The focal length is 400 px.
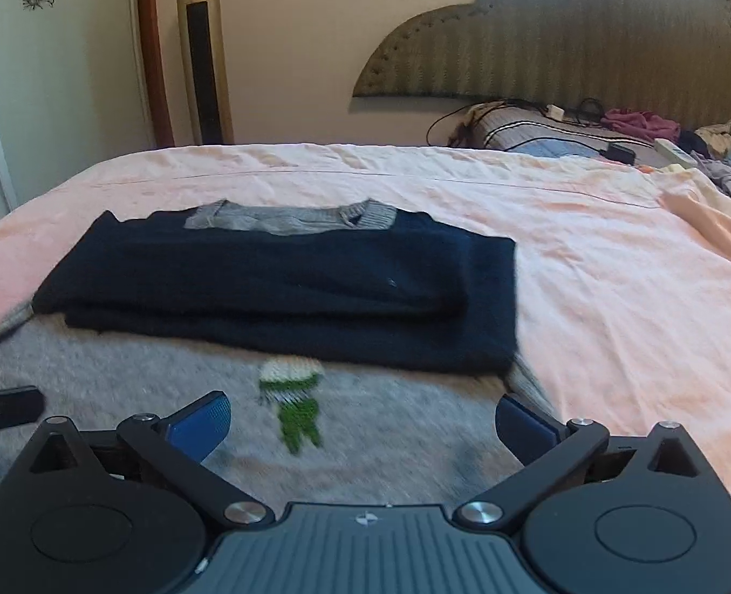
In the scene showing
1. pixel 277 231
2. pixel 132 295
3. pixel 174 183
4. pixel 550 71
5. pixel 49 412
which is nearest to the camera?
pixel 49 412

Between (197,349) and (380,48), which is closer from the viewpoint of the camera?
(197,349)

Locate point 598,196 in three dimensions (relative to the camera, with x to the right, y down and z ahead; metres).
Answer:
(0.281, -0.122, 0.415)

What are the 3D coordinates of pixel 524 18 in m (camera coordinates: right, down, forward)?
(0.502, -0.883, 0.971)

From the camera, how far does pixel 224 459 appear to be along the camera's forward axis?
0.168 meters

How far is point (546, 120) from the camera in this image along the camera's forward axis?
3.045 feet

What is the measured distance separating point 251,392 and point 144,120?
1.481 meters

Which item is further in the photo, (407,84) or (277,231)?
(407,84)

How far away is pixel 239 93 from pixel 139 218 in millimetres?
1041

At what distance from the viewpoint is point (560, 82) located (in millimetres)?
1071

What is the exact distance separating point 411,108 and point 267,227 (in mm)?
1066

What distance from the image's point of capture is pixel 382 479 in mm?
160

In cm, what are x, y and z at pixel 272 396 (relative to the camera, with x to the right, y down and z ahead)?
(-4.8, 5.2, 20.0)

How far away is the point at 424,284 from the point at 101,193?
1.679 ft

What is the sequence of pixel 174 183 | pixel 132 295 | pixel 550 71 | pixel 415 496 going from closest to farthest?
pixel 415 496 < pixel 132 295 < pixel 174 183 < pixel 550 71

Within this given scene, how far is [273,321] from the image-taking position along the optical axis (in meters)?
0.242

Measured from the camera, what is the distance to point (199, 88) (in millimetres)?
1024

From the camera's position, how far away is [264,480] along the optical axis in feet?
0.525

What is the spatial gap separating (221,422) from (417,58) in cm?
128.4

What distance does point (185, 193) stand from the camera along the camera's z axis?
1.498 ft

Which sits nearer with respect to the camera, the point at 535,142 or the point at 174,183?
the point at 174,183

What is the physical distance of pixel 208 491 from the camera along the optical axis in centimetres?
6.2

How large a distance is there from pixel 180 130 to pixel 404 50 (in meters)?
0.874
